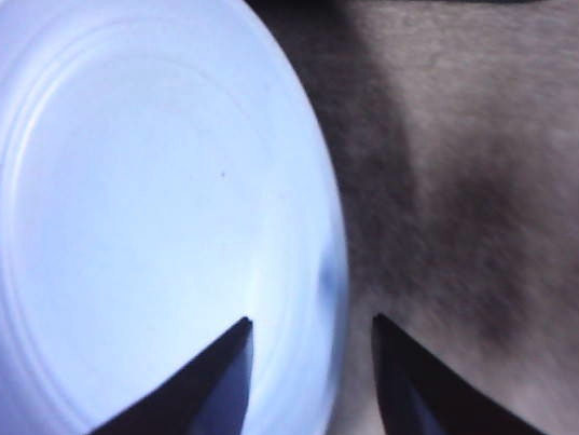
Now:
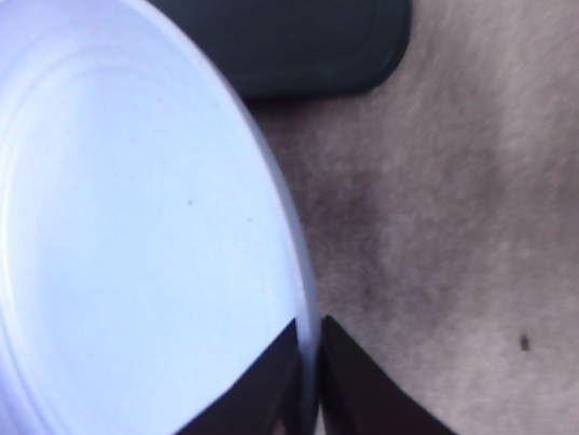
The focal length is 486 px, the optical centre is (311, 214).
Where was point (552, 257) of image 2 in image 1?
out of view
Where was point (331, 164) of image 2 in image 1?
[456, 117]
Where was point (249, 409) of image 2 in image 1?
on the gripper
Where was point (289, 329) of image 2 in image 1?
on the gripper
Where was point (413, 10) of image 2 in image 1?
out of view
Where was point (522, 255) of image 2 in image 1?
out of view
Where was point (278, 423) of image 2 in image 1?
on the gripper
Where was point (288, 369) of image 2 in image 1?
on the gripper
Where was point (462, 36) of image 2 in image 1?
out of view
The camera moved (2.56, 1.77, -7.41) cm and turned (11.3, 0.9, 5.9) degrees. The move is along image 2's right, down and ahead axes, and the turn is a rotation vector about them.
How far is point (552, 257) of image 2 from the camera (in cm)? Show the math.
Same point in image 1: out of view, so can't triangulate
Depth by eye ≈ 16.3 cm
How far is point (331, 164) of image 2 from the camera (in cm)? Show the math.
Same point in image 1: (456, 117)
Lens distortion: small
Corrected for the turn = (456, 117) rotated by (-11.3, -0.9, -5.9) degrees = (439, 201)
Shift in x = 439 − 331 = 108 px
Pixels from centre = 439 − 311 = 128 px
Depth = (focal length × move right − pixels from centre × move ahead) / shift = (486 × 2.56 − 128 × (-7.41)) / 108 = (1244.16 − (-948.48)) / 108 = 2192.64 / 108 = 20.3 cm
